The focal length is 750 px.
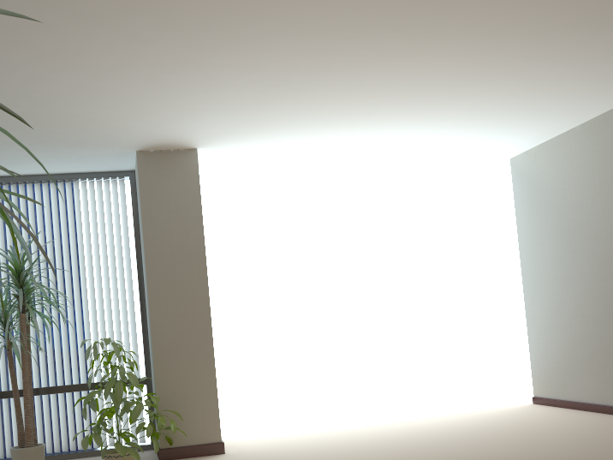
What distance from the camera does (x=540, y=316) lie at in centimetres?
907

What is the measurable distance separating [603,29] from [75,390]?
5.91 metres

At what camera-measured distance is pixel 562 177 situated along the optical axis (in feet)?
28.1

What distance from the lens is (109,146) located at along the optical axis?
283 inches

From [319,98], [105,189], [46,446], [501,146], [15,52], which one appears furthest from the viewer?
[501,146]

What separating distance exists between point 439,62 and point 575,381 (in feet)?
14.4

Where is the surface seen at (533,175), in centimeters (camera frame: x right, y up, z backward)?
(267, 63, -913)

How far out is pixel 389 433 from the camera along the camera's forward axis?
7.73m

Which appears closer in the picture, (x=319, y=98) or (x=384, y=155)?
(x=319, y=98)

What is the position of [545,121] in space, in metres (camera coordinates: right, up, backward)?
(2.42, 1.09, -7.94)

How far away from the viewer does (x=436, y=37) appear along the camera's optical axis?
5.34m

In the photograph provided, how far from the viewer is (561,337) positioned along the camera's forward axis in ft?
28.4

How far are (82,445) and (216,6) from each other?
13.5 ft

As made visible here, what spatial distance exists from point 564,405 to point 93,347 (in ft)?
17.3

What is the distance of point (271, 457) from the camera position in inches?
268

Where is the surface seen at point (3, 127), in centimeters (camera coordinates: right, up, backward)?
(-252, 85, -630)

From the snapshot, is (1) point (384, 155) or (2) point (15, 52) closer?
(2) point (15, 52)

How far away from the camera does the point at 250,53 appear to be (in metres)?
5.27

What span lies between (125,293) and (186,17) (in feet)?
13.9

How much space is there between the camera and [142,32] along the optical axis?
187 inches

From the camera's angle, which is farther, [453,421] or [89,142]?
[453,421]

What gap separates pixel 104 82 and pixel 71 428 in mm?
4052

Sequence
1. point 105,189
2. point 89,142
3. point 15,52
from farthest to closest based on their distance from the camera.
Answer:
point 105,189
point 89,142
point 15,52
